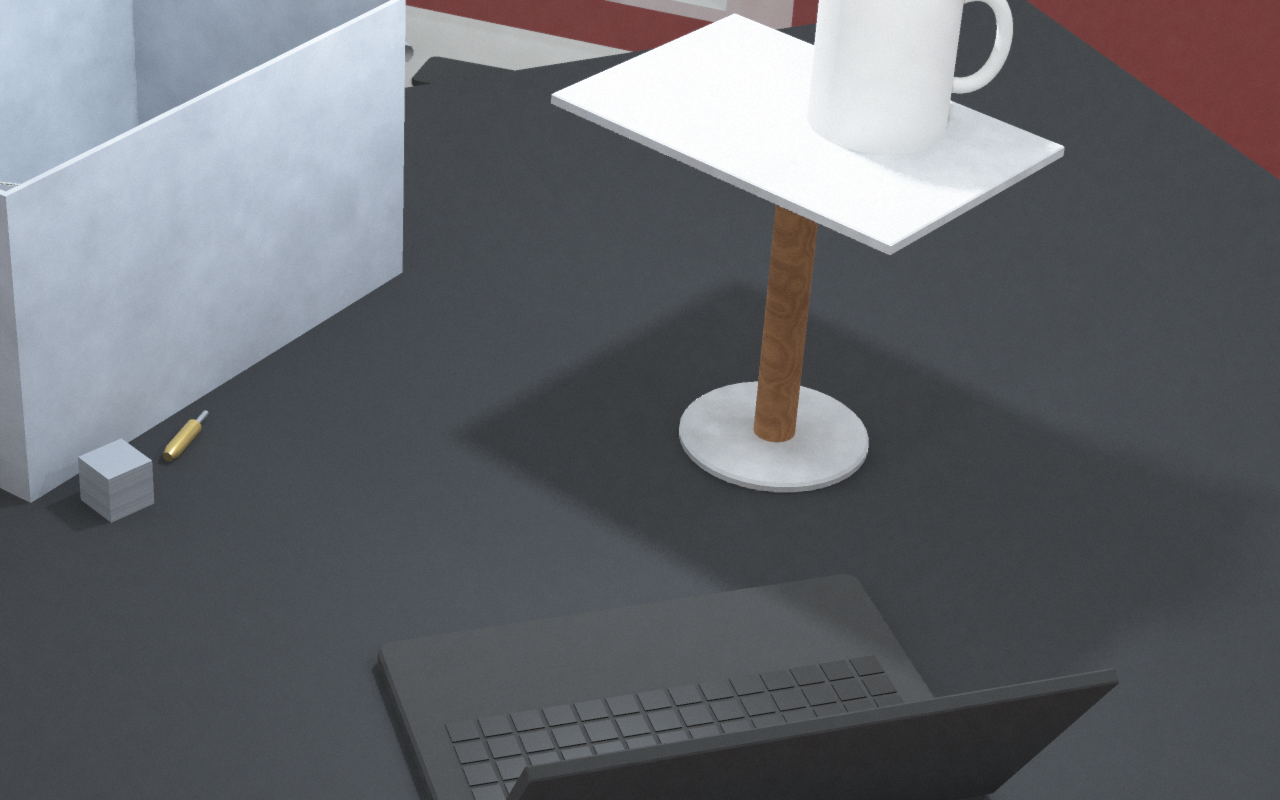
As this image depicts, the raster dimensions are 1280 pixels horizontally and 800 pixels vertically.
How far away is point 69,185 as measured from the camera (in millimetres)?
1575

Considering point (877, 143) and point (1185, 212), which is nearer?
point (877, 143)

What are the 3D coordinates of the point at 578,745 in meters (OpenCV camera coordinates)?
(-0.035, 0.194, 1.464)

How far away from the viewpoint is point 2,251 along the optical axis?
155.5cm

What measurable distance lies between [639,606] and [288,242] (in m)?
0.397

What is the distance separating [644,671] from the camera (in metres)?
1.523

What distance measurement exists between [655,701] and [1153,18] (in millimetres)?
3221

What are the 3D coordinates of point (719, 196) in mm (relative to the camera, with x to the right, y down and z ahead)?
(63, -161, 2052)

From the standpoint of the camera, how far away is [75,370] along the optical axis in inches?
64.62

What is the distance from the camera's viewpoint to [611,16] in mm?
4358

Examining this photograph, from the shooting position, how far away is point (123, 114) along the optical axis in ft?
6.534

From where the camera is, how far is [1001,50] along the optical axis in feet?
5.298

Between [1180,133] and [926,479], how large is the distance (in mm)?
603

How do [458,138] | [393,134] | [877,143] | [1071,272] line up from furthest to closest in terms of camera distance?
[458,138], [1071,272], [393,134], [877,143]

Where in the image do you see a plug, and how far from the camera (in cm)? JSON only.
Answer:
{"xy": [184, 437], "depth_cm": 170.5}

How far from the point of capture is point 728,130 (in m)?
1.611

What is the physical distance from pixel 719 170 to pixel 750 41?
0.609 feet

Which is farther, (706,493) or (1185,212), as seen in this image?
(1185,212)
